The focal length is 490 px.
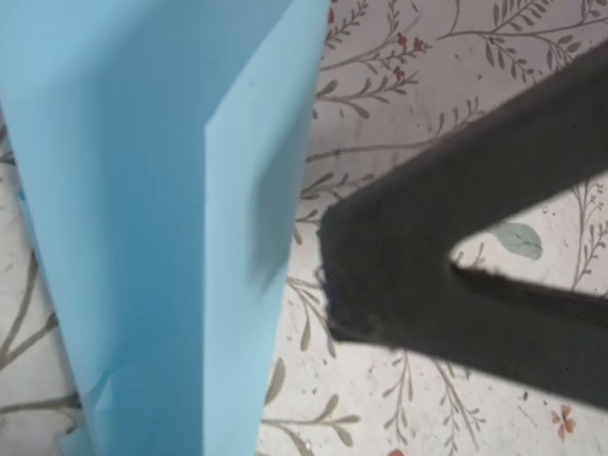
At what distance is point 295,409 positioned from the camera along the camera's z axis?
11.9cm

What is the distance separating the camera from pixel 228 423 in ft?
0.336

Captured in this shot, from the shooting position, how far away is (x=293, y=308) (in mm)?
123

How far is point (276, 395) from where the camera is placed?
11.7 cm

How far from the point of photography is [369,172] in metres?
0.145

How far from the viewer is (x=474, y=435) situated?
0.154 meters

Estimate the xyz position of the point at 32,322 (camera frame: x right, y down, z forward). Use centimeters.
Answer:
(-5.3, 1.7, 8.6)

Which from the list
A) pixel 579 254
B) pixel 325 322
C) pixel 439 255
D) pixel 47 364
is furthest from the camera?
pixel 579 254

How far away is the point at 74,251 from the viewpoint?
9.1 cm

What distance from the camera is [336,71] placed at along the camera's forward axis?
144 mm

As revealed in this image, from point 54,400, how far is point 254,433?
0.148 feet

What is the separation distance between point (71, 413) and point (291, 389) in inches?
2.07

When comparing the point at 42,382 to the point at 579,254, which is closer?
the point at 42,382

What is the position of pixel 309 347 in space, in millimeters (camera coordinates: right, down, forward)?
(0, 28, 124)

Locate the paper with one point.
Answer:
(145, 166)

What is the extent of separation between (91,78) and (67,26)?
1.1 cm
